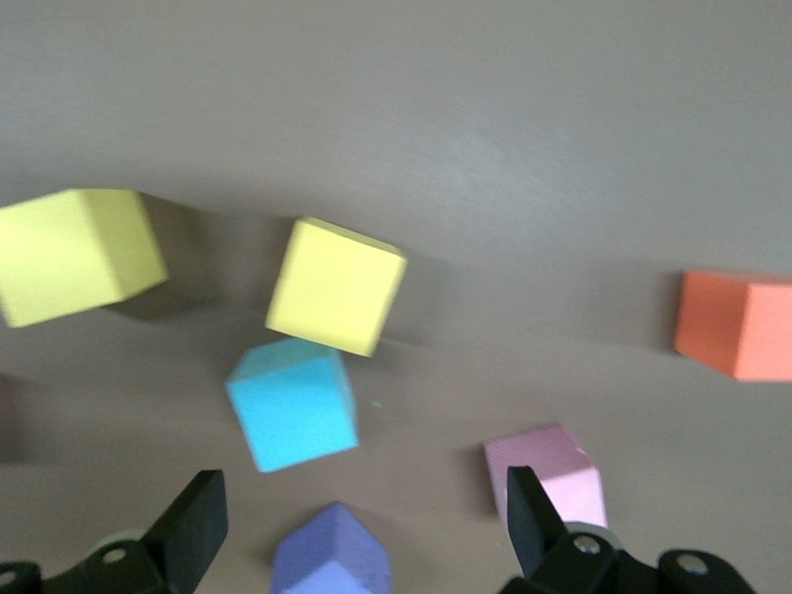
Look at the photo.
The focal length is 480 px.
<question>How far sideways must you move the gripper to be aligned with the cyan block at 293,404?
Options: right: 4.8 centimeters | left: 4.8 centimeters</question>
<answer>left: 4.8 centimeters</answer>
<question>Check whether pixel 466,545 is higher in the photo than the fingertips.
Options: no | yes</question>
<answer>no</answer>
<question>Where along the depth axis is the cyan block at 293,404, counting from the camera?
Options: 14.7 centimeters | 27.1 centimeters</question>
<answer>27.1 centimeters</answer>
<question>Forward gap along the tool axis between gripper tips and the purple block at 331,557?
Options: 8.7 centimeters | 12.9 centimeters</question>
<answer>12.9 centimeters</answer>
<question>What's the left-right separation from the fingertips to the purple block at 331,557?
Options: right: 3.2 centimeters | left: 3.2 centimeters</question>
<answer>left: 3.2 centimeters</answer>
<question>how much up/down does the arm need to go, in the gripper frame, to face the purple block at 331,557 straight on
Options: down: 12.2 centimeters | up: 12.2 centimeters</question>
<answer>down: 12.2 centimeters</answer>
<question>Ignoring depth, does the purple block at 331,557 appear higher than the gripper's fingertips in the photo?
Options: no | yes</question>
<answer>no</answer>
